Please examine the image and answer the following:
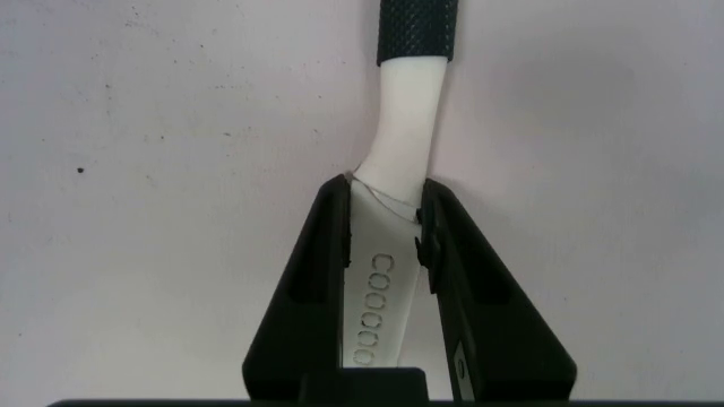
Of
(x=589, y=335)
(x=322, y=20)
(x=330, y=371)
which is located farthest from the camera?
(x=589, y=335)

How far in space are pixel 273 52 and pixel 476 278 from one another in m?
0.084

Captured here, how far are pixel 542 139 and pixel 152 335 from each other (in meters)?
0.156

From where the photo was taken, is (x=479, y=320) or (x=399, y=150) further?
(x=399, y=150)

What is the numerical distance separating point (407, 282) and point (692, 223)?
3.88 inches

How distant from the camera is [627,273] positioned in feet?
0.426

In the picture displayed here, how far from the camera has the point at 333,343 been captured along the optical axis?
6.9 cm

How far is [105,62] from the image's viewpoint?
0.109 m

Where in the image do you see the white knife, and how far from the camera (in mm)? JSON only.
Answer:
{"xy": [398, 147], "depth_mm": 113}

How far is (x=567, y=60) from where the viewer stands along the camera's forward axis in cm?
11.1

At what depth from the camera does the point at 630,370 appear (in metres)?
0.142

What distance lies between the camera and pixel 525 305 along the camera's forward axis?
7.7 cm

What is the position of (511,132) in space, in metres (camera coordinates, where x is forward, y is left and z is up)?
(0.118, -0.049, 0.023)

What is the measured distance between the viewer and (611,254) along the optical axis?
12.8 cm

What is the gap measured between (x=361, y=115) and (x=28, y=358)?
162 millimetres

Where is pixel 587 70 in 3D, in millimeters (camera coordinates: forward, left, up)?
(112, -70, 41)

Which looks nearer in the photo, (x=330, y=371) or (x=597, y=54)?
(x=330, y=371)

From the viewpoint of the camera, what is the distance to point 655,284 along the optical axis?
0.131m
